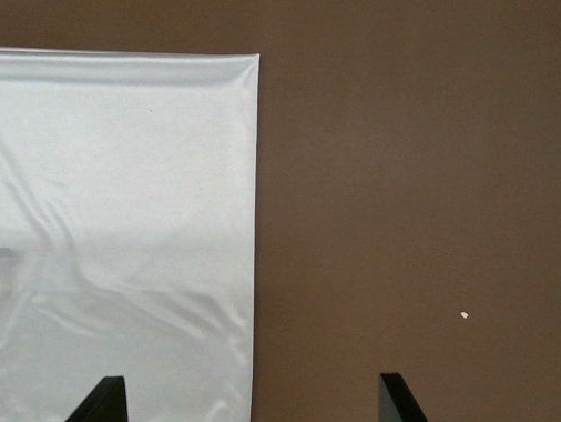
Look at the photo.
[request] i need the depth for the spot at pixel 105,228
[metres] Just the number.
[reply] 0.612
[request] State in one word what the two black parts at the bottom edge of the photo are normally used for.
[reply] Gripping
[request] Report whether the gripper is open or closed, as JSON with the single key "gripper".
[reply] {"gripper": "open"}
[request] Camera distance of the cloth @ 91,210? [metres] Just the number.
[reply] 0.611
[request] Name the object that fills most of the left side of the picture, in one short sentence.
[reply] It is a shiny, silvery-white piece of fabric.
